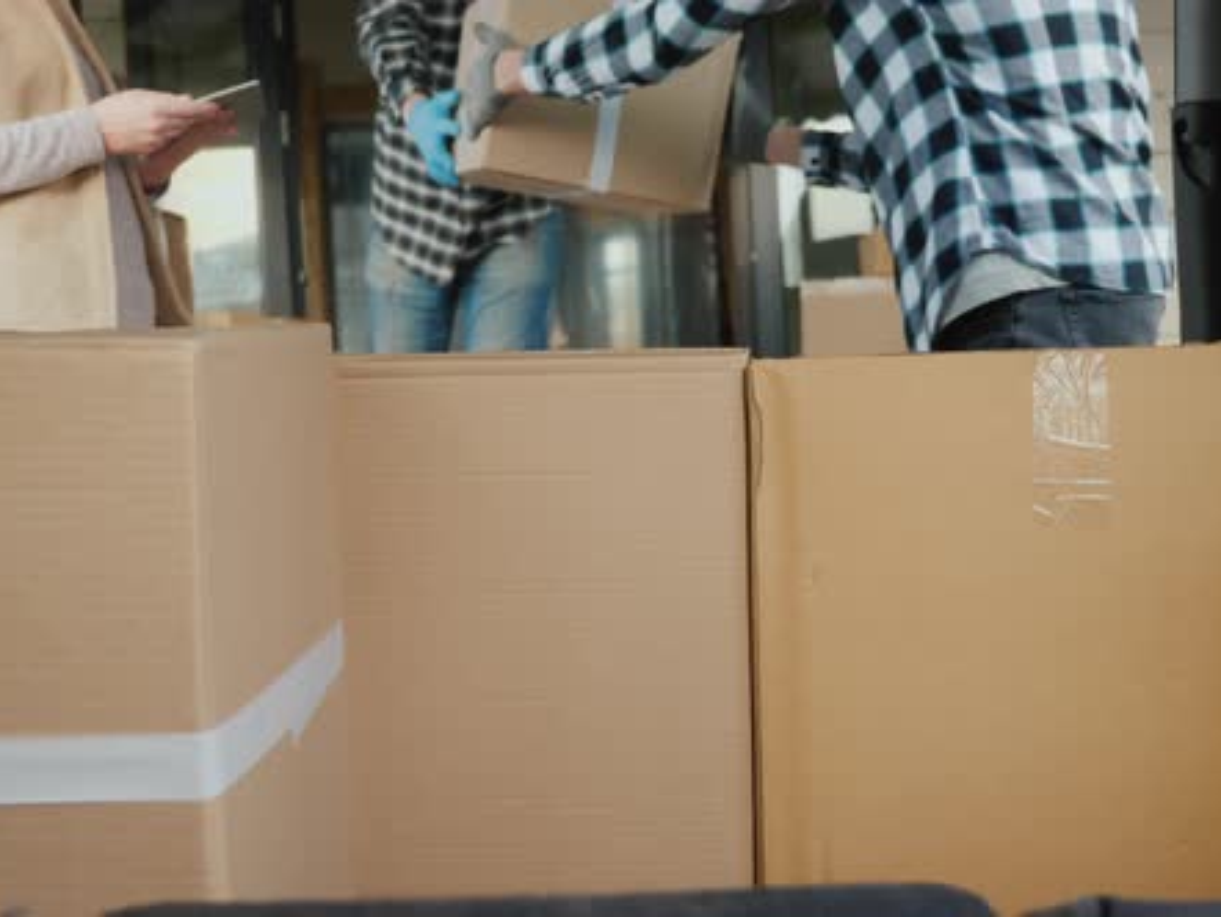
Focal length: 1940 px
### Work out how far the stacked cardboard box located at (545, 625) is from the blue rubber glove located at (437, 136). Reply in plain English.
Around 1.70 m, point to point.

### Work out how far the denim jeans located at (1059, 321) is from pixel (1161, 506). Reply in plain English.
Around 0.55 m, point to point.

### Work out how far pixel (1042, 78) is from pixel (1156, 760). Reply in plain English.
Around 0.92 m, point to point.

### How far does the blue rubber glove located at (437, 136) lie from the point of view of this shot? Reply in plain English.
Close to 3.47 m.

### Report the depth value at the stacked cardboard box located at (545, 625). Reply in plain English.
Its depth is about 1.96 m.

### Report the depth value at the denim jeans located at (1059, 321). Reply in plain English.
Somewhere near 2.44 m.

